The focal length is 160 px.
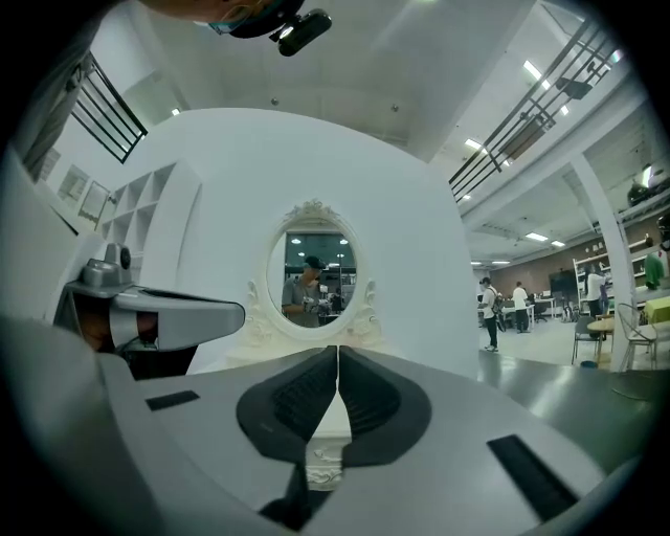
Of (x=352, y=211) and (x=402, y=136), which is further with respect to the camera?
(x=402, y=136)

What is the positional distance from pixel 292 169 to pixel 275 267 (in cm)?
64.0

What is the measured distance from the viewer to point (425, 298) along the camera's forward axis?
2.595ft

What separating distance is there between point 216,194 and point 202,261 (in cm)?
45.8

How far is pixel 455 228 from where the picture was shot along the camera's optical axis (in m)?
0.940

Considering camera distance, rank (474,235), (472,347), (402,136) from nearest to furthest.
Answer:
(472,347)
(474,235)
(402,136)

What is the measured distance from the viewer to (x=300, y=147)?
3.144 ft

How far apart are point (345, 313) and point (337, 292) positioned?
0.117 m

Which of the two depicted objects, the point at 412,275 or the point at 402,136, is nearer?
the point at 412,275

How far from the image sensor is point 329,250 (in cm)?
83.1

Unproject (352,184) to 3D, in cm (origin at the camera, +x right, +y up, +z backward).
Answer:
(9.3, 51.4, -90.4)

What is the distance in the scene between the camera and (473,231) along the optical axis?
9.171ft

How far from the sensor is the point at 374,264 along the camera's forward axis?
79.8 centimetres

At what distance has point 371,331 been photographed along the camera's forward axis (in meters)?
0.699

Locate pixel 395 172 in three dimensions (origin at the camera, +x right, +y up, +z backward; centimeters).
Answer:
(41.0, 68.2, -98.5)

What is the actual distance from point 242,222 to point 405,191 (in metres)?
1.033

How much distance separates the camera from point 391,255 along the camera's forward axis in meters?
0.821

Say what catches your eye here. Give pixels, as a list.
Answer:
- oval mirror (312, 275)
